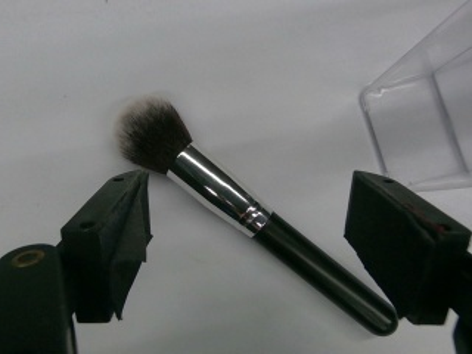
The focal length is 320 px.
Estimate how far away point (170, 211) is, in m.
0.163
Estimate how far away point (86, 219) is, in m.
0.071
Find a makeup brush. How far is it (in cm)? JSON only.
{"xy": [157, 145], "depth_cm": 14.5}
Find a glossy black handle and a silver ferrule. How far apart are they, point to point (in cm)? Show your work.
Glossy black handle: pixel (288, 245), depth ≈ 14.9 cm
Silver ferrule: pixel (195, 173), depth ≈ 14.8 cm
Offset in the image plane ≈ 5.5 cm
Depth offset = 14.9 - 14.8 = 0.1 cm
Distance = √(offset in the image plane² + depth offset²) = √(5.5² + 0.1²) = 5.5 cm
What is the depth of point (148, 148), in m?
0.146
